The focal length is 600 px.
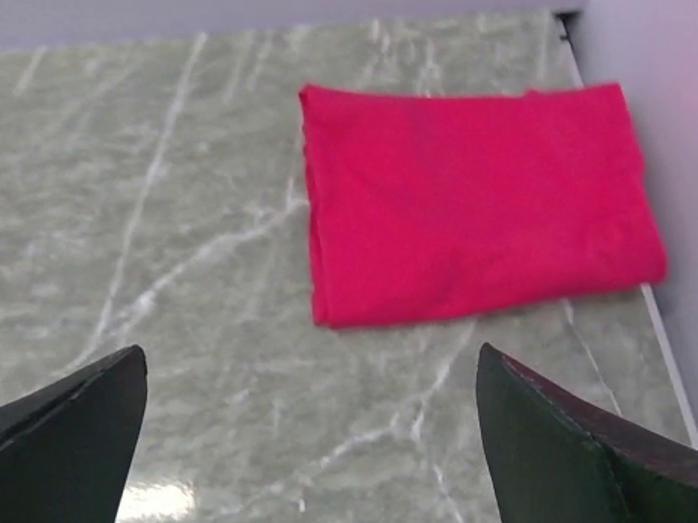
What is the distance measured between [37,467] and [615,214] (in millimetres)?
411

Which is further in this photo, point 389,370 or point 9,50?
point 9,50

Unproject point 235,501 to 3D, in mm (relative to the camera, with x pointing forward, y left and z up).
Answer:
(373, 73, -154)

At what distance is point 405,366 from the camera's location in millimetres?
415

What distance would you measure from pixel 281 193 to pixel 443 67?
19.2 centimetres

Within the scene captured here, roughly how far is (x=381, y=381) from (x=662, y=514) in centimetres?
35.0

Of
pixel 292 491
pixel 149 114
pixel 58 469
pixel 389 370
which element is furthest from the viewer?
pixel 149 114

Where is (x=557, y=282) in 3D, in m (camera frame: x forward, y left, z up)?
(0.412, -0.143, -0.015)

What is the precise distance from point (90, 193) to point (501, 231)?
32.4 centimetres

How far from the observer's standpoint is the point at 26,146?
50.1cm

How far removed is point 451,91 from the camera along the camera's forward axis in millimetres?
529

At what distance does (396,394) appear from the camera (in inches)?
15.99

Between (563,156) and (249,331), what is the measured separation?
0.27m

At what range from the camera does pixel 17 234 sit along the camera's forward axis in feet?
1.52

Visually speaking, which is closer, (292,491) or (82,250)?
(292,491)

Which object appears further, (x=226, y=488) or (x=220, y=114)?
(x=220, y=114)

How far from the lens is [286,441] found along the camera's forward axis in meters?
0.39

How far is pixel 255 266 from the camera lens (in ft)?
1.48

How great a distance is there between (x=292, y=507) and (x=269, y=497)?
1.6 centimetres

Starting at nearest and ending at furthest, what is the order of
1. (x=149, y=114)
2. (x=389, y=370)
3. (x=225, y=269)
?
1. (x=389, y=370)
2. (x=225, y=269)
3. (x=149, y=114)

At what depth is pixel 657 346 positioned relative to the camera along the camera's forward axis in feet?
1.39

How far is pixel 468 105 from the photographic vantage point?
482 mm

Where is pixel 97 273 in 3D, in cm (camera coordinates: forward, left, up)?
(44.6, 19.1, -0.9)
